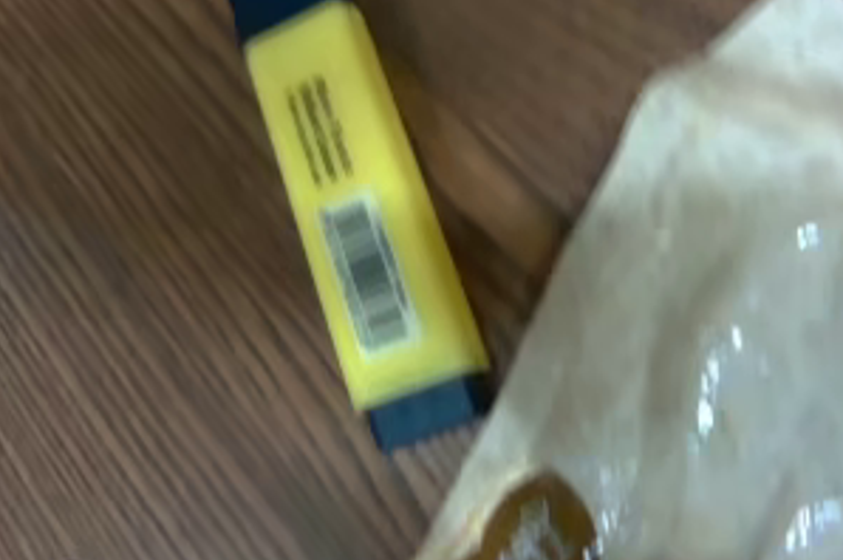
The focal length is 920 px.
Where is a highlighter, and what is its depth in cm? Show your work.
Position in the image: (374, 241)
Edge pixels: (284, 181), (407, 137)
Span in the image = √((407 − 284)² + (181 − 137)²) = 131 px
Physical span ≈ 2.4 cm
Depth = focal length × physical span ÷ span in the image = 920 × 2.4 ÷ 131 = 16.9 cm
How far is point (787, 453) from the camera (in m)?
0.12
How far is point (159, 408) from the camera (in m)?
0.19
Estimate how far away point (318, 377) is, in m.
0.18
